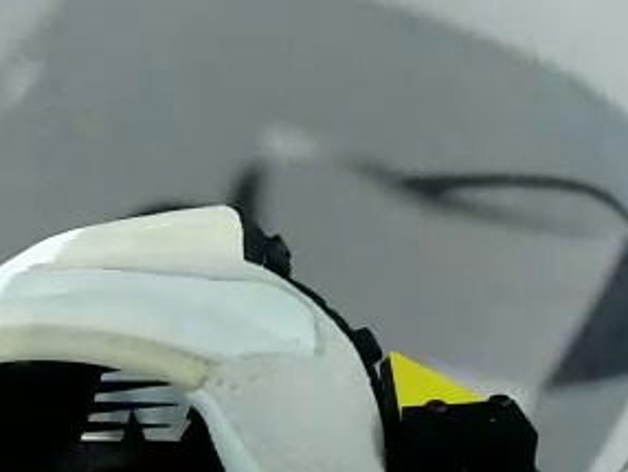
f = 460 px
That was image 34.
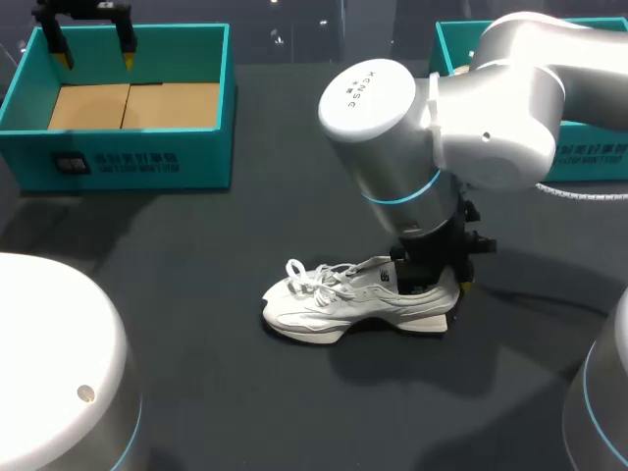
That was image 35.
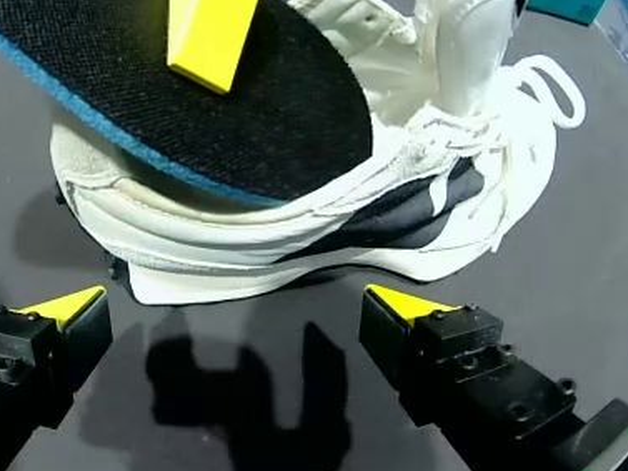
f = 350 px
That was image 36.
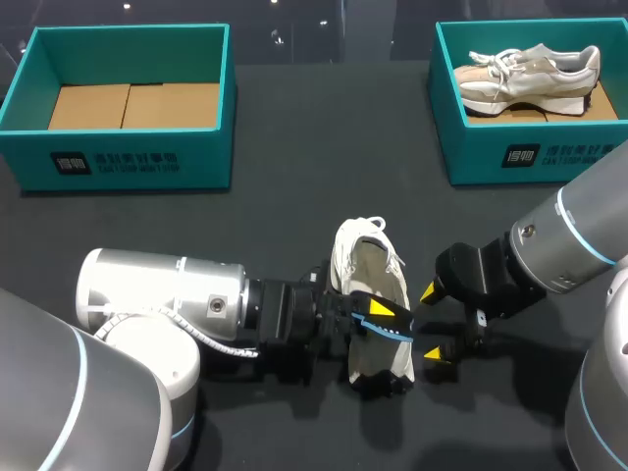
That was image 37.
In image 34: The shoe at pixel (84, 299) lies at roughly 8 centimetres from the camera.
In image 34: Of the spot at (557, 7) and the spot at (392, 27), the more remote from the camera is the spot at (557, 7).
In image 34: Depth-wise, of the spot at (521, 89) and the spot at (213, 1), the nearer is the spot at (213, 1).
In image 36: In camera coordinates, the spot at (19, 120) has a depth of 19 centimetres.
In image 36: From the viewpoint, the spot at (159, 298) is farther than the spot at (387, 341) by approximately 7 centimetres.
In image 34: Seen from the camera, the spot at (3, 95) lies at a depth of 16 centimetres.
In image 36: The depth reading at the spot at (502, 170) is 16 centimetres.
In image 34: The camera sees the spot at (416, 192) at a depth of 22 centimetres.
